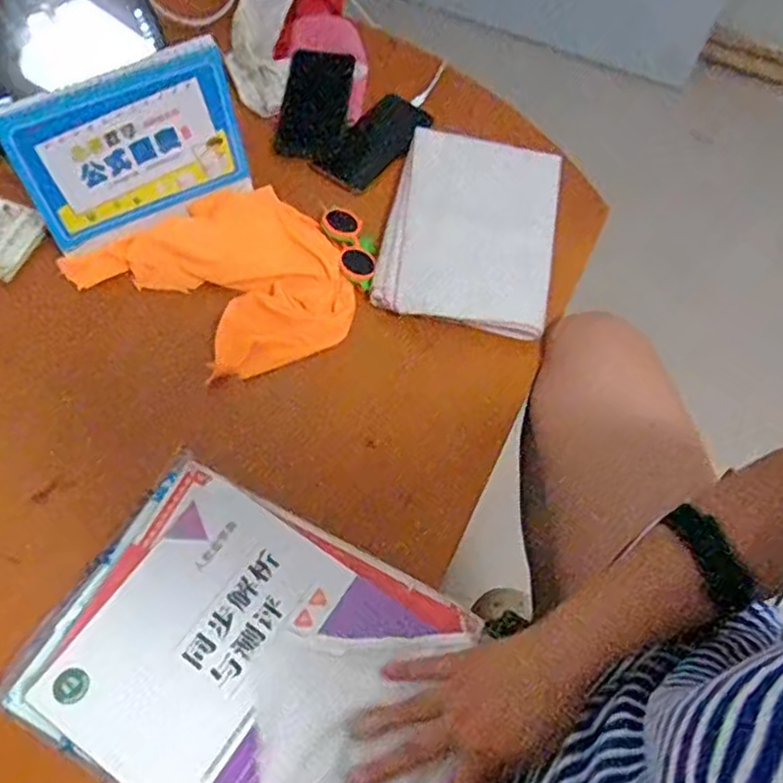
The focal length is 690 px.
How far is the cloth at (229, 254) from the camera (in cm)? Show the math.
Edge pixels: (59, 260), (355, 308)
Actual size parallel to the image plane: about 30.9 cm
Apparent size = sqrt((355 - 59)^2 + (308 - 260)^2) = 300 px
Depth = focal length * actual size / apparent size = 690 * 30.9 / 300 = 71.1 cm
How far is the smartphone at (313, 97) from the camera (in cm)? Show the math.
Edge pixels: (322, 51), (305, 159)
Actual size parallel to the image plane: about 13.3 cm
Apparent size = sqrt((322 - 305)^2 + (159 - 51)^2) = 109 px
Depth = focal length * actual size / apparent size = 690 * 13.3 / 109 = 84.2 cm
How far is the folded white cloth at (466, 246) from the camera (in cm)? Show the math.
Edge pixels: (491, 141), (453, 321)
Actual size parallel to the image plane: about 20.1 cm
Apparent size = sqrt((491 - 453)^2 + (321 - 141)^2) = 184 px
Depth = focal length * actual size / apparent size = 690 * 20.1 / 184 = 75.4 cm
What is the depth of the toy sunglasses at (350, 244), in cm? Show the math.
Edge pixels: (329, 208), (369, 289)
Actual size parallel to the image plane: about 9.7 cm
Apparent size = sqrt((369 - 329)^2 + (289 - 208)^2) = 90 px
Depth = focal length * actual size / apparent size = 690 * 9.7 / 90 = 74.4 cm
